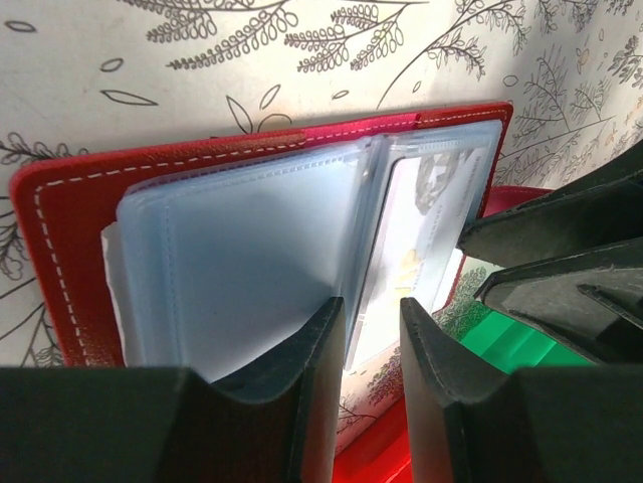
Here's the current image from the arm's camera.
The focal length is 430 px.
[request] Say how far the tool tip is from the dark red folding card holder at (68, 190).
[reply] 95 millimetres
